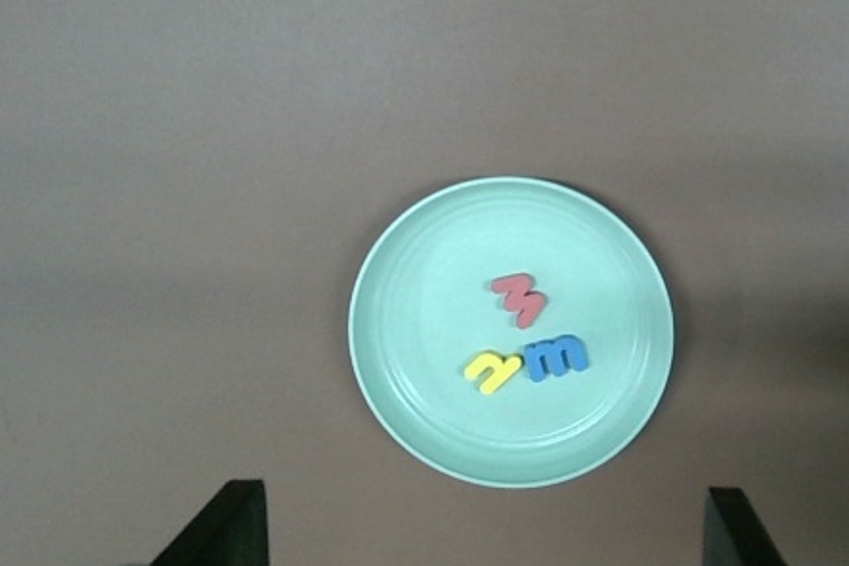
remaining TCP advance to the green plate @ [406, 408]? No need to be exact.
about 312 millimeters
Estimate how far the green plate sits to the left or right of the gripper tips. No need to be exact.
left: 73 millimeters
